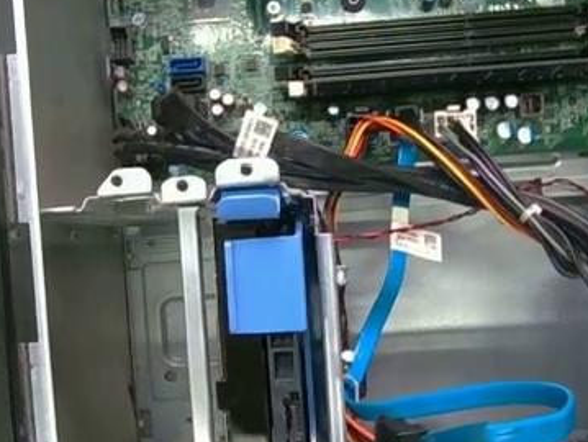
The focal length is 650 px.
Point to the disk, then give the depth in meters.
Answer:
[261, 275], 0.179 meters

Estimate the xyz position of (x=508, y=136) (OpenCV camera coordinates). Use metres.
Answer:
(0.102, -0.040, 0.313)

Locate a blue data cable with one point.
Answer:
[461, 423]

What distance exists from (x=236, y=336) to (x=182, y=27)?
194 millimetres

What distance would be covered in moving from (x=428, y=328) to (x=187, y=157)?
0.505 ft

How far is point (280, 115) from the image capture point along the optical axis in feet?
1.055

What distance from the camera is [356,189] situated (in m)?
0.261

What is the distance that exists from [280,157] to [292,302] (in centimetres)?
8.8

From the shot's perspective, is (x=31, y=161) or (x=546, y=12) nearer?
(x=31, y=161)

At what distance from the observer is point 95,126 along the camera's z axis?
0.286m

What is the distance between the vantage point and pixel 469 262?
0.335 meters

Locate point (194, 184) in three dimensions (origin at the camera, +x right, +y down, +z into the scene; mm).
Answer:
(-28, -10, 179)

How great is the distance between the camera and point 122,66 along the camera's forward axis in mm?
316

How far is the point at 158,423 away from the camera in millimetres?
332

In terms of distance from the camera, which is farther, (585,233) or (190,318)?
(585,233)

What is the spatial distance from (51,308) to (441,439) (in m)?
0.144

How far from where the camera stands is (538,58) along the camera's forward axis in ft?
1.016

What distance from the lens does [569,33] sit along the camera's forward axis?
0.310m

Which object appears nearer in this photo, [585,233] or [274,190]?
[274,190]
